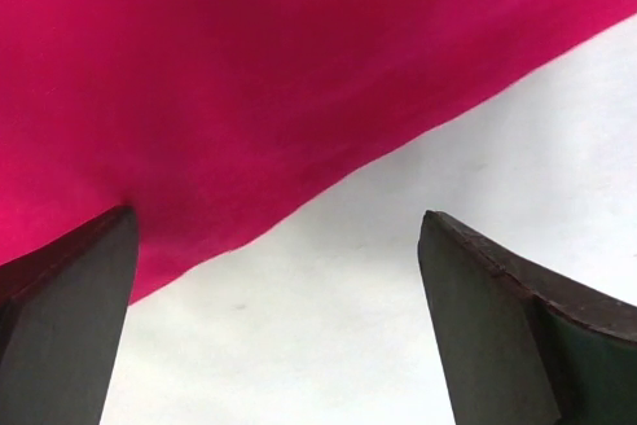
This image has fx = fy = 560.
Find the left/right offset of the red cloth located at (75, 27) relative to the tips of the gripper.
3.9 centimeters to the left
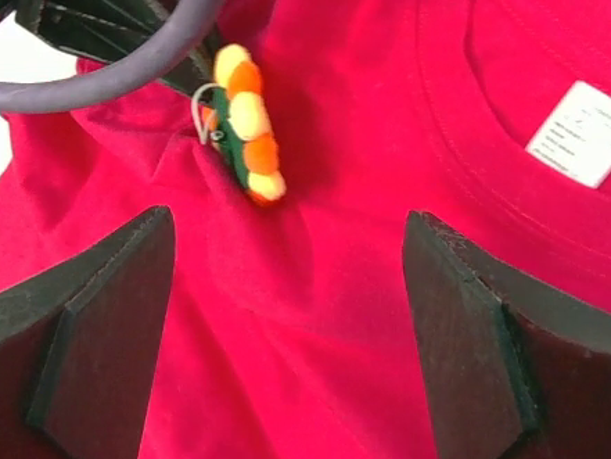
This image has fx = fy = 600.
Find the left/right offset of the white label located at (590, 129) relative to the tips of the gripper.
9.8 centimeters to the right
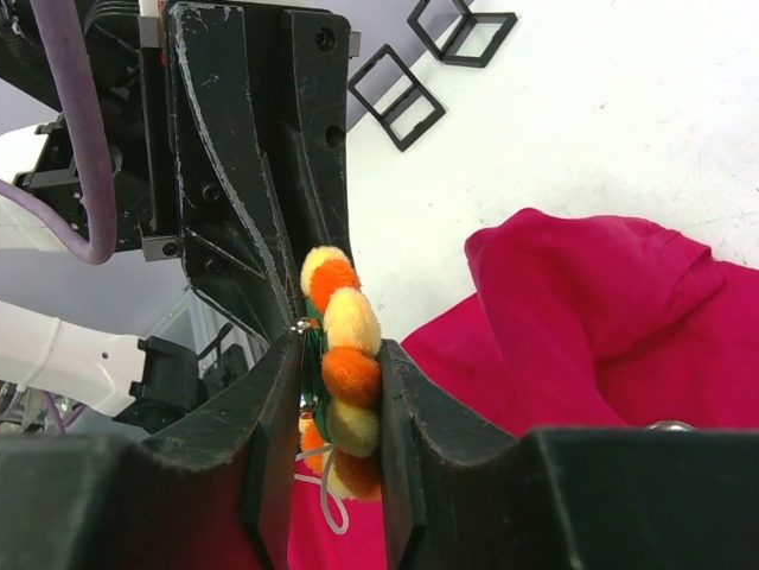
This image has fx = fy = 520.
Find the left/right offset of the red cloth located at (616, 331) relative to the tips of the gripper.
17.0 centimeters to the right
